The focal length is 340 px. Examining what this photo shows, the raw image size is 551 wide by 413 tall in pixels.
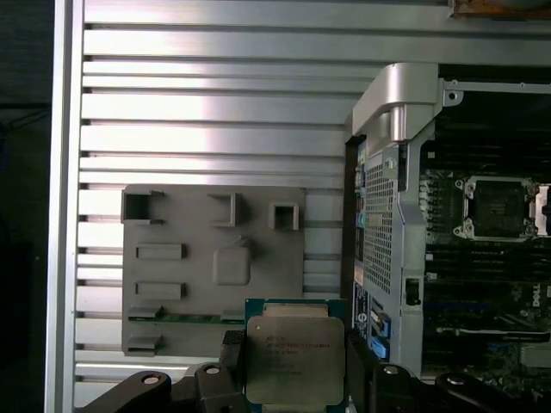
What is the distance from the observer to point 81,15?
1.387 ft

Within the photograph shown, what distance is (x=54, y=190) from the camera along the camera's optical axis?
0.421m

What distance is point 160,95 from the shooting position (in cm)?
42.2

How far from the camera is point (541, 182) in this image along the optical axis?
0.392 metres

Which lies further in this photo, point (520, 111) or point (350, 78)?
point (350, 78)

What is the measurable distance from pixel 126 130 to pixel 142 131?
2.1cm

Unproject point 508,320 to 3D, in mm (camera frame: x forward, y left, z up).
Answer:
(346, -240, -113)

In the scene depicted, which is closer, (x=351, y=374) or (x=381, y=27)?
(x=351, y=374)

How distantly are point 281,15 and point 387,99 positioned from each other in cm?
24.1

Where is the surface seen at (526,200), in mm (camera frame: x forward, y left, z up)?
(393, -294, 11)

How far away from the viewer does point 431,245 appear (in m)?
0.396

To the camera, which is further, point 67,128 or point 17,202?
point 17,202

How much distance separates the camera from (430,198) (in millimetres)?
396

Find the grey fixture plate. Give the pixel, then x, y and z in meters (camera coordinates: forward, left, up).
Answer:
[173, 275], at (0.411, 0.121, -0.079)

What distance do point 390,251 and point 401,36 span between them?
0.294m

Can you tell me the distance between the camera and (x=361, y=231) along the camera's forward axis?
37.3 centimetres

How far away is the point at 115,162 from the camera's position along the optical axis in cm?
42.2

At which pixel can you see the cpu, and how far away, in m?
(294,356), 0.148 m

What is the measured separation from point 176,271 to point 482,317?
1.123 ft
